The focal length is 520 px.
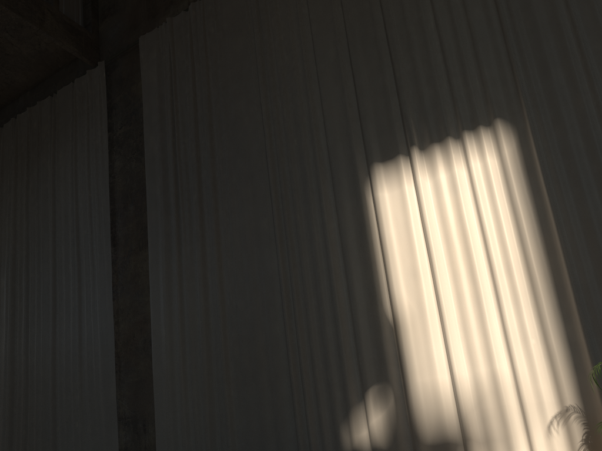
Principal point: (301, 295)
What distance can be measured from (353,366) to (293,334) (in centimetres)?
99

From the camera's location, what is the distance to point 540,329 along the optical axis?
5.58 meters

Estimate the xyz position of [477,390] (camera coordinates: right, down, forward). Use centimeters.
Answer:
(198, 107, 579)

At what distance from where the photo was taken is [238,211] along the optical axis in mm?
7956

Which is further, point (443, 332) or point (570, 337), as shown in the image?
point (443, 332)

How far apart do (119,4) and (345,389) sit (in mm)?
9299

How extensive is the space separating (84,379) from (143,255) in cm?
245

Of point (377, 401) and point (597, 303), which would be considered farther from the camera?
point (377, 401)

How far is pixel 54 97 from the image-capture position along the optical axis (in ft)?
36.2

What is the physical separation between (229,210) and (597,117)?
501 centimetres

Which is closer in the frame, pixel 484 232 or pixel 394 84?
pixel 484 232

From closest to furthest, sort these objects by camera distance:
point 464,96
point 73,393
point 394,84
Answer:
point 464,96 → point 394,84 → point 73,393

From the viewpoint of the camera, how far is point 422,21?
682 cm

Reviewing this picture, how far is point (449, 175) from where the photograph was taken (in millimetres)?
6352

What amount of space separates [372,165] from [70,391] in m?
6.61

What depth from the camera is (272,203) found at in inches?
298

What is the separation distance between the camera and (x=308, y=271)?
23.5ft

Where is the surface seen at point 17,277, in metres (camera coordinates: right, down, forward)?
(-5.88, -0.37, 10.72)

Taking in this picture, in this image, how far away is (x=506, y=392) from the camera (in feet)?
18.5

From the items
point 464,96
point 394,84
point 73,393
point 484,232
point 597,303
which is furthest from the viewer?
point 73,393

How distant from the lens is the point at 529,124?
19.3 ft

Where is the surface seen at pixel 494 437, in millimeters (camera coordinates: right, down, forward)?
(2107, 1552, 5620)

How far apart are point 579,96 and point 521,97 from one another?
0.60 metres
